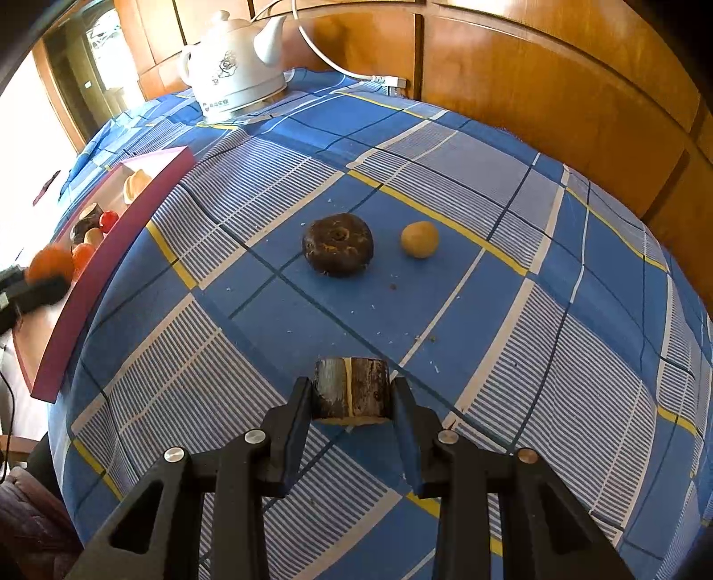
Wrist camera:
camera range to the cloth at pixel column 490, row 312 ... 154mm
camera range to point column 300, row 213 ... 198mm
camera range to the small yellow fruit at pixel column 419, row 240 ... 163mm
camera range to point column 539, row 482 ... 52mm
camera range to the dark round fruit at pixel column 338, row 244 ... 153mm
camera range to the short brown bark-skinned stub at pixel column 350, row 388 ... 106mm
